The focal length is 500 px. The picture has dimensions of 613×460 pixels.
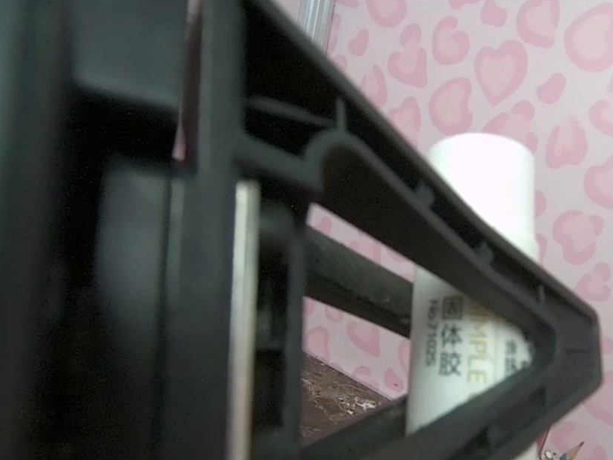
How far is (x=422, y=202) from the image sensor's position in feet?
0.227

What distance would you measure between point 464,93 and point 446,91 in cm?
2.9

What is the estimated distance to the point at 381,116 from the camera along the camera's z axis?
2.58 inches

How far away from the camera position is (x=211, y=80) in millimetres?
53

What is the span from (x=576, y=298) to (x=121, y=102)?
74mm

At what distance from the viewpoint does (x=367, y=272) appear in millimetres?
102

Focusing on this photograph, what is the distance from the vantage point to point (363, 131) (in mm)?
66

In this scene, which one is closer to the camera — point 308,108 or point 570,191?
point 308,108

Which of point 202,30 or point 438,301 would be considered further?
point 438,301

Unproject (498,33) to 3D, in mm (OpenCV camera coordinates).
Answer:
(250, -239, 644)

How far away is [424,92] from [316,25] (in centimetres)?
19.6

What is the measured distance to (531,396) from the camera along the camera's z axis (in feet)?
0.248

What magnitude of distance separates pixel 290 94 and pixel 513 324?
0.051 m

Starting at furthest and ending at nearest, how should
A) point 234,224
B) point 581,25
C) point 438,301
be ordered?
point 581,25 > point 438,301 > point 234,224

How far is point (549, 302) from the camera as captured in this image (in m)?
0.082

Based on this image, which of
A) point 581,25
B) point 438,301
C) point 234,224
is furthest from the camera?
point 581,25

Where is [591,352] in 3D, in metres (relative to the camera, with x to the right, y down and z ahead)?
(0.053, 0.021, 0.083)

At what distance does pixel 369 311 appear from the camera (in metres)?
0.106

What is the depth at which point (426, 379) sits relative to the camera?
0.282ft

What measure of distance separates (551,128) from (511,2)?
6.41 inches

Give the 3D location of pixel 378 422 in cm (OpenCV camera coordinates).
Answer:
(1.4, 3.6, 9.7)

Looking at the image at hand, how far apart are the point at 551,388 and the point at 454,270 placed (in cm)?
2.7
